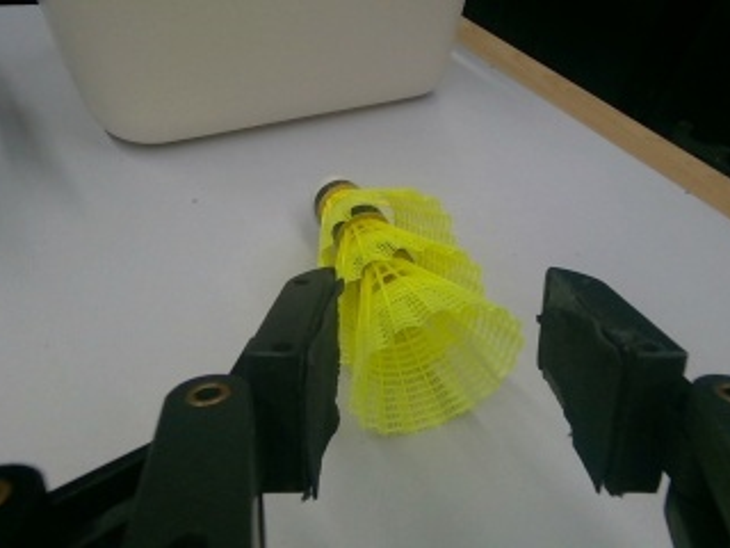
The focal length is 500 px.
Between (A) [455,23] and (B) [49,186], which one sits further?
(A) [455,23]

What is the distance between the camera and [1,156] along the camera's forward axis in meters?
0.275

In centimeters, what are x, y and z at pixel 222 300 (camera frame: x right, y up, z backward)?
(-6.2, -1.2, -22.3)

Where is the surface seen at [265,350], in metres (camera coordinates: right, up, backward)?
(-0.014, -0.011, -0.074)

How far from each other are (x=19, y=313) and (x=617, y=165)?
1.170 feet

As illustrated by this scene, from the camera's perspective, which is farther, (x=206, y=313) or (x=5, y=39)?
(x=5, y=39)

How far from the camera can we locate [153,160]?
0.287 metres

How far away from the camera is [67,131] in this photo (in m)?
0.296

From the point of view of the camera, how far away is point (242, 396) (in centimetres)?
6.8

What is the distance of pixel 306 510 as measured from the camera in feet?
0.545

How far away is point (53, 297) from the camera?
215 mm

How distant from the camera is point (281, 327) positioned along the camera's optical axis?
0.081m

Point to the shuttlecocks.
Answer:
(423, 334)

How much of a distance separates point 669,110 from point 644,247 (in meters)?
1.307

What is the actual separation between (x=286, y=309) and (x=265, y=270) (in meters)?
0.154

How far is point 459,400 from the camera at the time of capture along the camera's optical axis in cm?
19.3

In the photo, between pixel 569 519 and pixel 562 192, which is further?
pixel 562 192

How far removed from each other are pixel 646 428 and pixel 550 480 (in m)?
0.126
